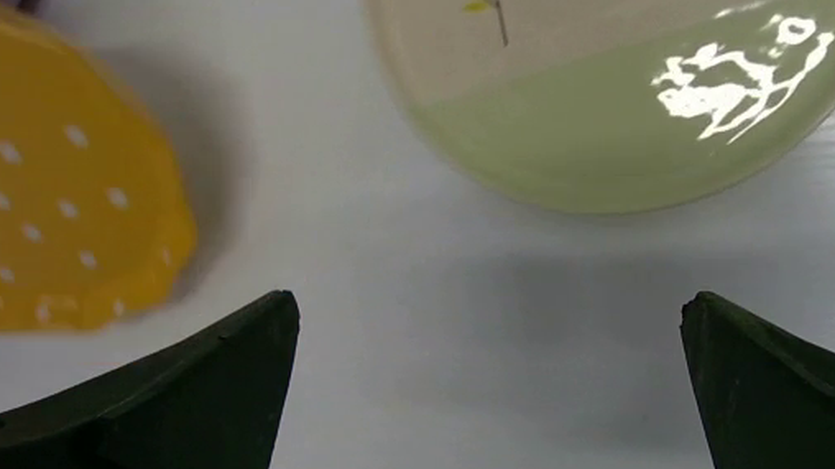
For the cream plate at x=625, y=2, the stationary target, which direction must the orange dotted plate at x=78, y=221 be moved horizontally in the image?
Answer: right
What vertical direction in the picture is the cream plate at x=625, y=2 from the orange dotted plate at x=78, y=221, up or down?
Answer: up
